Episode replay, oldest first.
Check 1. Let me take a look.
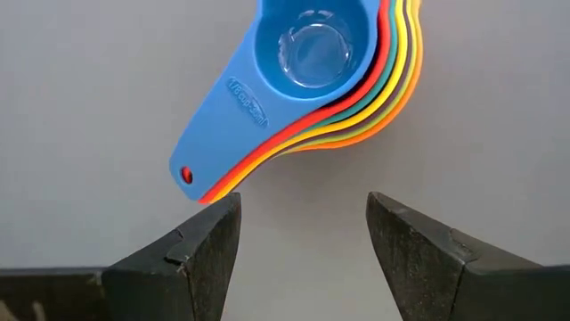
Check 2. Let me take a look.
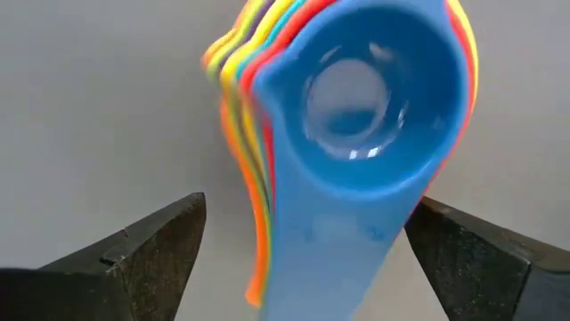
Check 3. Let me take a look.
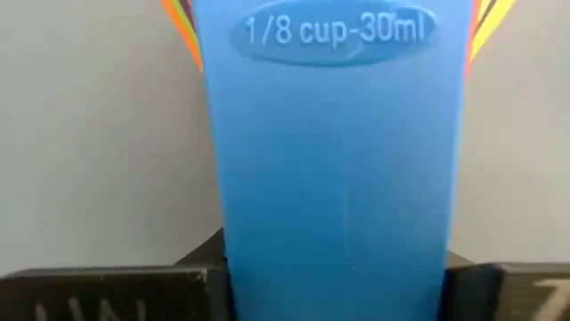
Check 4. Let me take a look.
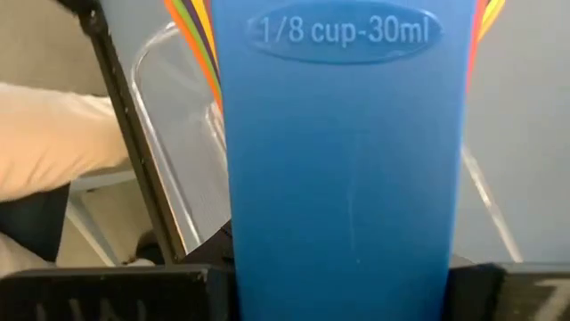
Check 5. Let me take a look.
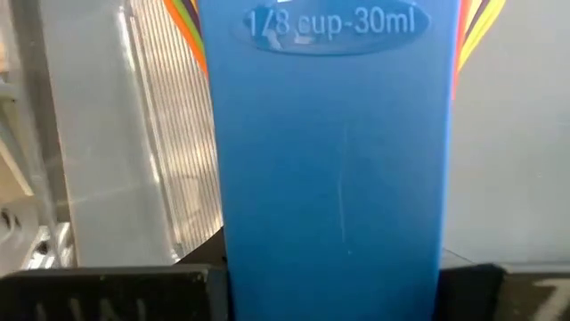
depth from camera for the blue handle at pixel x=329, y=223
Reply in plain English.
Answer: Roughly 5.5 cm from the viewpoint.
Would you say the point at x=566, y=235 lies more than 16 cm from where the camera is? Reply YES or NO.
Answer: YES
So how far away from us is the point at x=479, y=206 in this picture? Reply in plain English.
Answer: The point at x=479, y=206 sits about 25.7 cm away.
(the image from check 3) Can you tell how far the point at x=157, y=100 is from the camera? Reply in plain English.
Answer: 12.0 cm from the camera.
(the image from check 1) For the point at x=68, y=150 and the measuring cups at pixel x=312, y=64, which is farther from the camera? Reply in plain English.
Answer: The more distant is the point at x=68, y=150.
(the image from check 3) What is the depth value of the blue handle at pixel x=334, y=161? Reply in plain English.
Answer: Approximately 5.3 cm.
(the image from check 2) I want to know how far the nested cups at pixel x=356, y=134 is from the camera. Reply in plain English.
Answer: It's roughly 11.7 cm from the lens.
